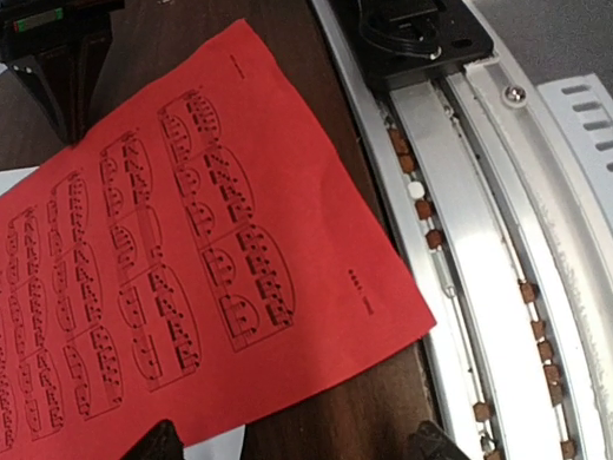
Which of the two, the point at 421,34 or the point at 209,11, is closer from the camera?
the point at 421,34

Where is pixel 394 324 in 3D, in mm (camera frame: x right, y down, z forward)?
(33, 36, 144)

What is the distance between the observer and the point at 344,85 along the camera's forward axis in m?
0.20

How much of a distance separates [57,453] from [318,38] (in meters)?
0.27

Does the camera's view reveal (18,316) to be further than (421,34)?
Yes

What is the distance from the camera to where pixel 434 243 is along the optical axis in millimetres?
156

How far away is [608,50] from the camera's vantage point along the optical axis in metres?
0.16

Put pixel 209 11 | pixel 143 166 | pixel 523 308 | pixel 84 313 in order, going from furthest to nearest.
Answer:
1. pixel 209 11
2. pixel 143 166
3. pixel 84 313
4. pixel 523 308

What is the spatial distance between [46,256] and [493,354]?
0.791ft

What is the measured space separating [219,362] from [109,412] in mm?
66

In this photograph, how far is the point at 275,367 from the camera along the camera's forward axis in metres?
0.15

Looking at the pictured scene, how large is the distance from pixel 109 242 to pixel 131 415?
0.299ft

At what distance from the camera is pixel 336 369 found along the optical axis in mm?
144

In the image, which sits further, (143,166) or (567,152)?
(143,166)

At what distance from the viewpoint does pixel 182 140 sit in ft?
0.68

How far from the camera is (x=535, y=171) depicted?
150 mm

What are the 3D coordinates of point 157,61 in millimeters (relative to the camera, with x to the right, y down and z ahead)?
(-102, -117, 245)

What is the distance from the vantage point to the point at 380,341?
0.14 meters

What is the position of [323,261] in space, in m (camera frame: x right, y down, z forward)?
(0.007, 0.013, 0.160)

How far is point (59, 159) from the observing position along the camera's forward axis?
0.23 meters

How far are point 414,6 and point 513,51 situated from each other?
0.185 ft

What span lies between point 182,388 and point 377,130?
14.4 centimetres

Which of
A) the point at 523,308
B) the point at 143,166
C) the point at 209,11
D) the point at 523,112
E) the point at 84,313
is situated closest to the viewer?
the point at 523,308
